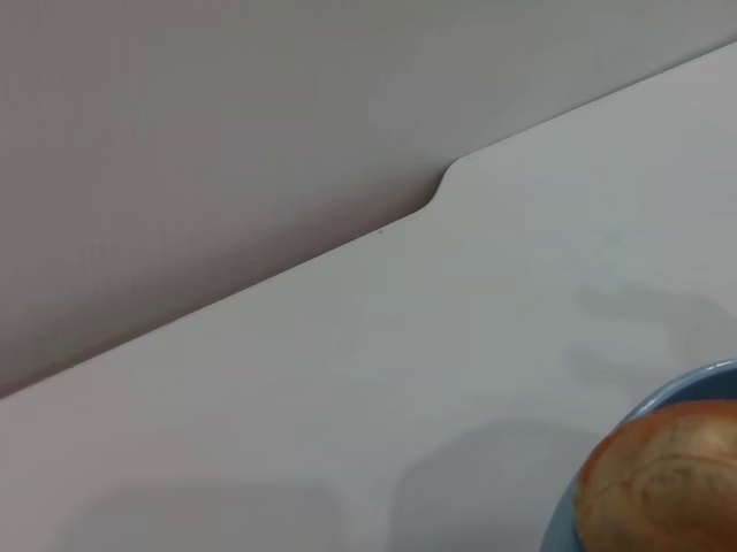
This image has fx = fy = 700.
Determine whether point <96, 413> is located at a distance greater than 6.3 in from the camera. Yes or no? Yes.
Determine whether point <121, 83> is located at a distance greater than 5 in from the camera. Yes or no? Yes.
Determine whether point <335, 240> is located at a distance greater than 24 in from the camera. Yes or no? No.
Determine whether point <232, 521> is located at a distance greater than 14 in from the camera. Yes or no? No.
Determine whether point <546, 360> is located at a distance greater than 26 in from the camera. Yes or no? No.
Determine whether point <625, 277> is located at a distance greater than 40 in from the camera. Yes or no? No.
